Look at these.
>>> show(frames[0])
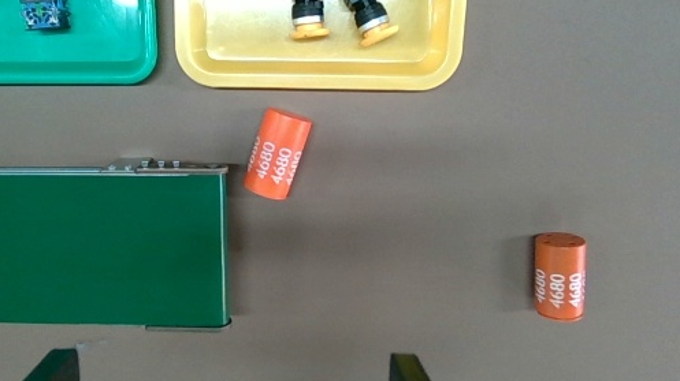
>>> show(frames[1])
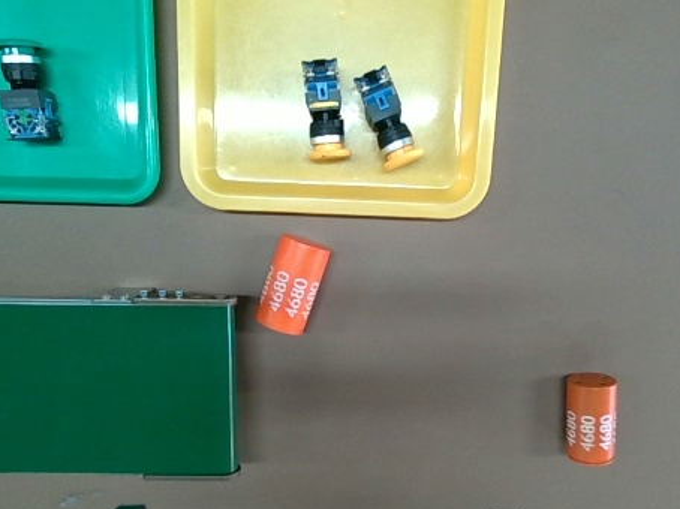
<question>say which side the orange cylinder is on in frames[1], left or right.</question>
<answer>right</answer>
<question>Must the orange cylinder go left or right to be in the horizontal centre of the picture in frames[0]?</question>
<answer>left</answer>
